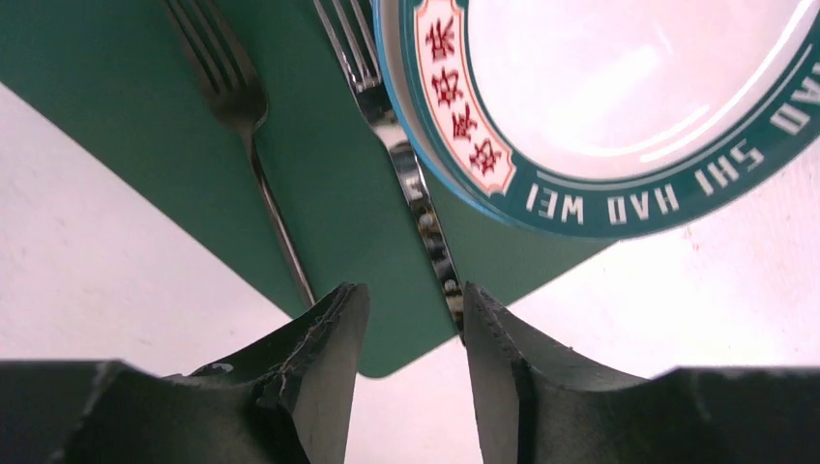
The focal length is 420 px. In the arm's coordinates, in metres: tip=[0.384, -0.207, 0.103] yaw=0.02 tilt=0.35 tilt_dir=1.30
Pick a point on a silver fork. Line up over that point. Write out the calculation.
Silver fork: pixel (363, 72)
Where the gripper would land: (397, 188)
Gap right in the picture ≈ -0.014 m
Gap up in the picture ≈ 0.058 m
Picture right, in the arm's axes = (cos(yaw), sin(yaw)) = (cos(0.02), sin(0.02)) = (1.000, 0.020)
Picture up, in the arm's axes = (-sin(yaw), cos(yaw)) = (-0.020, 1.000)
Move = gap right × picture right + gap up × picture up = -0.014 × (1.000, 0.020) + 0.058 × (-0.020, 1.000) = (-0.015, 0.058) m
Target = tip + move = (0.384, -0.207) + (-0.015, 0.058) = (0.369, -0.149) m
Distance to move = √((-0.015)² + 0.058²) = 0.060 m
Lined up before the move (within 0.02 m)? 0.060 ≥ 0.02, so no
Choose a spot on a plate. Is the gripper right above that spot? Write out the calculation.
Plate: pixel (599, 116)
Where the gripper would land: (397, 188)
Gap right in the picture ≈ 0.095 m
Gap up in the picture ≈ 0.039 m
Picture right, in the arm's axes = (cos(yaw), sin(yaw)) = (cos(0.02), sin(0.02)) = (1.000, 0.020)
Picture up, in the arm's axes = (-sin(yaw), cos(yaw)) = (-0.020, 1.000)
Move = gap right × picture right + gap up × picture up = 0.095 × (1.000, 0.020) + 0.039 × (-0.020, 1.000) = (0.094, 0.041) m
Target = tip + move = (0.384, -0.207) + (0.094, 0.041) = (0.478, -0.166) m
Distance to move = √(0.094² + 0.041²) = 0.103 m
Lined up (within 0.02 m)? 0.103 ≥ 0.02, so no
